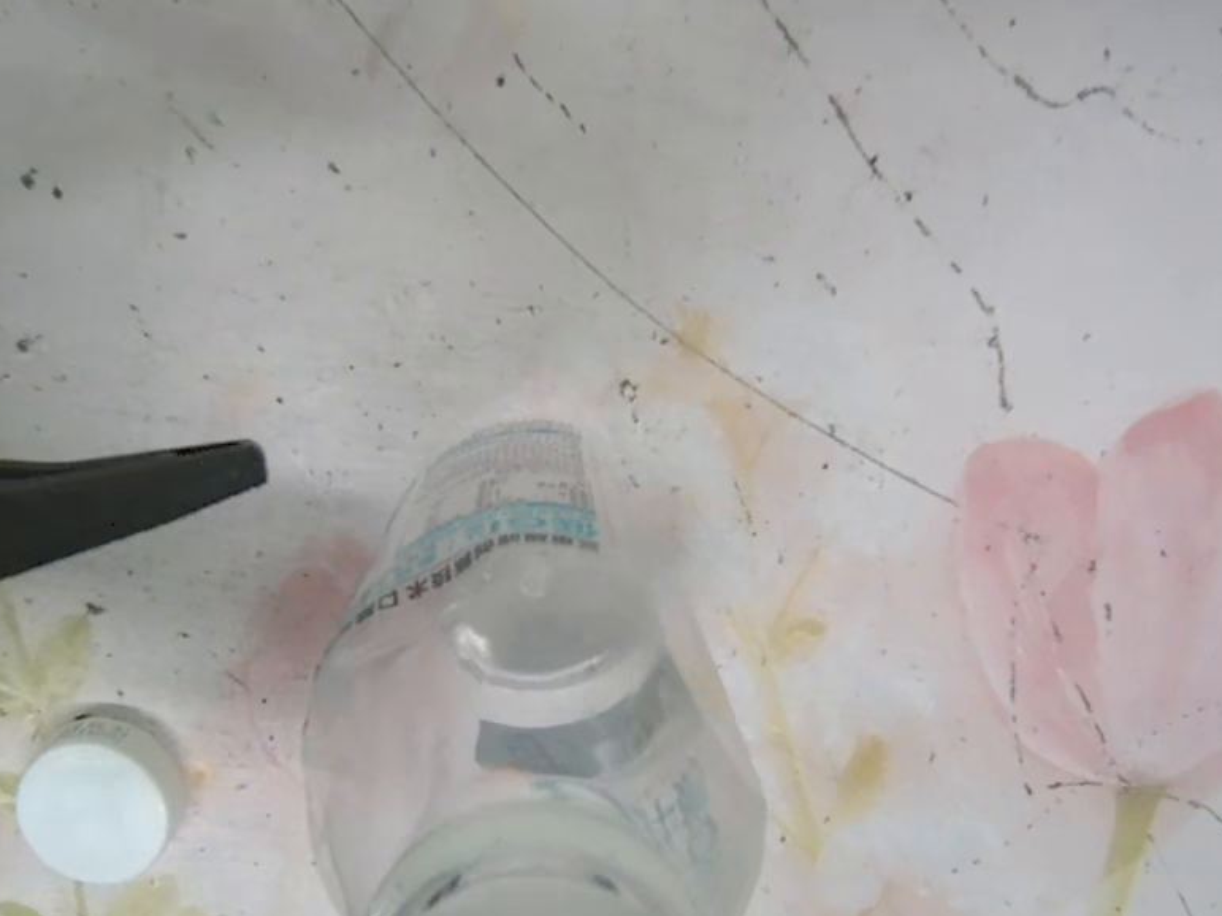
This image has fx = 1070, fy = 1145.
To pick up the white bottle cap seen at (99, 790), how wide is it across?
Just about 3.7 cm.

What depth does the camera see the white bottle cap seen at (99, 790) at?
27.2 cm from the camera.

